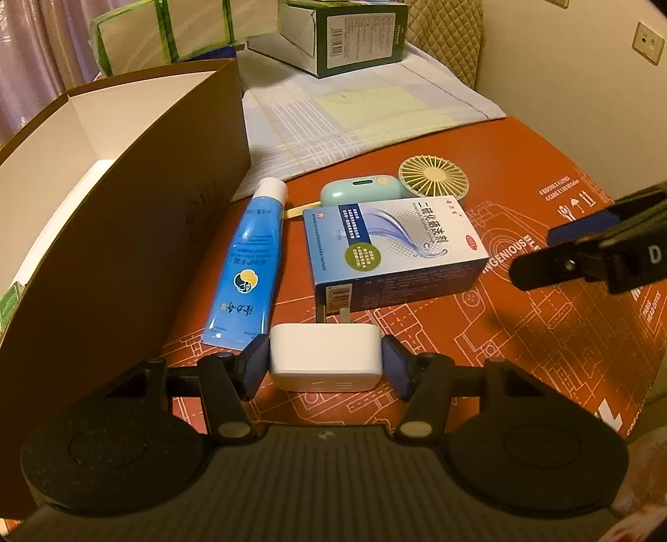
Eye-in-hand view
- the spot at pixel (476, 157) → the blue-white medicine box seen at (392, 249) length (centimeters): 22.2
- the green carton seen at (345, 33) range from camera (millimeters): 391
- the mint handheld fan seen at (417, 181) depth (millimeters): 244
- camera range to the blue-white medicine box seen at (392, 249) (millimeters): 192
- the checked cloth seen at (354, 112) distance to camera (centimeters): 36.1
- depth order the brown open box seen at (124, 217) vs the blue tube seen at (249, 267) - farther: blue tube
